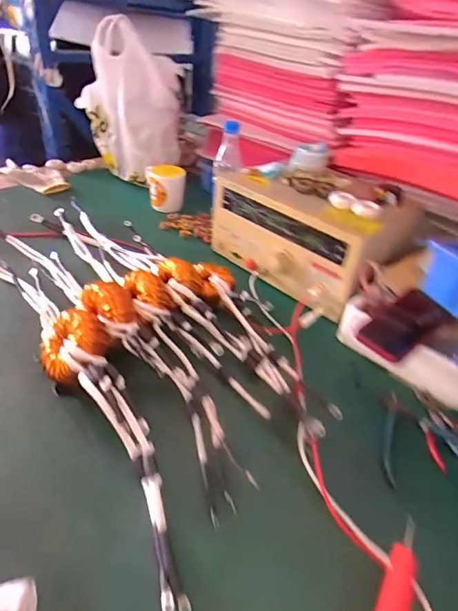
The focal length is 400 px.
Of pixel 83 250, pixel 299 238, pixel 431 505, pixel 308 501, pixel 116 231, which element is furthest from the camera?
pixel 116 231

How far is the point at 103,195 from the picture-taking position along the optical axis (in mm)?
1058

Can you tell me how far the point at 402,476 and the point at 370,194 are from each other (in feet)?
1.548

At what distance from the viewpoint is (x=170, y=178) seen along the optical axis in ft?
3.161

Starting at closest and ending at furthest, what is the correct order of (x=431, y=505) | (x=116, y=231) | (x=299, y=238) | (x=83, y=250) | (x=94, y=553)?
(x=94, y=553) < (x=431, y=505) < (x=299, y=238) < (x=83, y=250) < (x=116, y=231)

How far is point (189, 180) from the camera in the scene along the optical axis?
1214 millimetres

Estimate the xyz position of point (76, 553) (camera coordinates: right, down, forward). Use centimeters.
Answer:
(-15.2, 24.9, 40.3)

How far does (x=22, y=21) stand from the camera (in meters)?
1.027

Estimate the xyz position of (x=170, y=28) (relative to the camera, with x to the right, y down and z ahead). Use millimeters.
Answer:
(-189, -889, 1292)

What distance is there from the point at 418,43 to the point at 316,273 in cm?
41.6

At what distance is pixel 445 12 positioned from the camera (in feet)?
2.250

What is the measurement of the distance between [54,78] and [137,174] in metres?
0.330

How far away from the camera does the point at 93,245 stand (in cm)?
83.1

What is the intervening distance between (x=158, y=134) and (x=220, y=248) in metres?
0.367

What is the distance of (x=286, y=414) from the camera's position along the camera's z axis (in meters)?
0.528

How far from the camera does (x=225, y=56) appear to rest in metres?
1.069

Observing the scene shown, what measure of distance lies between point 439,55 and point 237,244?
0.458m

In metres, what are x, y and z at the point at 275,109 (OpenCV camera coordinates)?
(0.118, -0.494, 1.016)

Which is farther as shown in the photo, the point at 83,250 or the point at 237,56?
the point at 237,56

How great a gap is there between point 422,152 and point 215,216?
0.407 metres

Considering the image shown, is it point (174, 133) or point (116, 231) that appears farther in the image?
point (174, 133)

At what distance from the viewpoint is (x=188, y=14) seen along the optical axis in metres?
1.173
